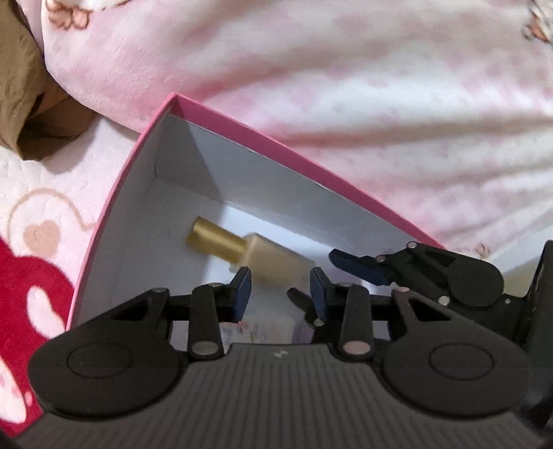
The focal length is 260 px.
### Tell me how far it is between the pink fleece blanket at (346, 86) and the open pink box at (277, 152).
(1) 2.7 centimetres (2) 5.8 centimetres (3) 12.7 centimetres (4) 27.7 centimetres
2

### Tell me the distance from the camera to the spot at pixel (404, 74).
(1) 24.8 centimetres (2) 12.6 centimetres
2

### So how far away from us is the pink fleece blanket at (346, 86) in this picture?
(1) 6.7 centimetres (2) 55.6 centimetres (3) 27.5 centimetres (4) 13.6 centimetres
4

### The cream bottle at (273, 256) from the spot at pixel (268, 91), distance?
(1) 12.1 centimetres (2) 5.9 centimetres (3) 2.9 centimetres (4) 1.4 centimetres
1

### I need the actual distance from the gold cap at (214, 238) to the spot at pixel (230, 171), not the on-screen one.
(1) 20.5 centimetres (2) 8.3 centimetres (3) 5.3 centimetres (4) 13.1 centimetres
3

